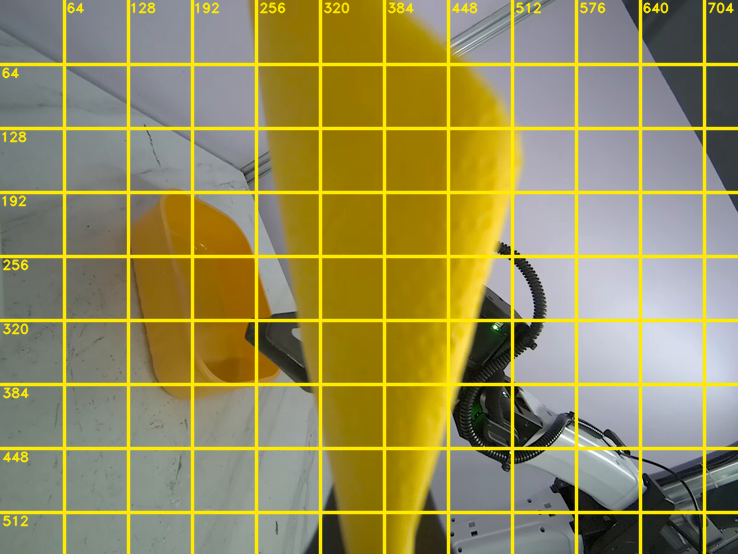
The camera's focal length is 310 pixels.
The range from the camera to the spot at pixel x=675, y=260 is 64 cm.
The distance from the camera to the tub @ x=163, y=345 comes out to 33 cm.
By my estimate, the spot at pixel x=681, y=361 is 64 cm from the camera.
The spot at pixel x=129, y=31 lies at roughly 43 cm from the camera.
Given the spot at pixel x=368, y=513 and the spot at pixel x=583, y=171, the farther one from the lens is the spot at pixel x=583, y=171.
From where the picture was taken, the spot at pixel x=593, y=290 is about 67 cm away.
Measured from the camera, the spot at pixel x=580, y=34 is 68 cm away.
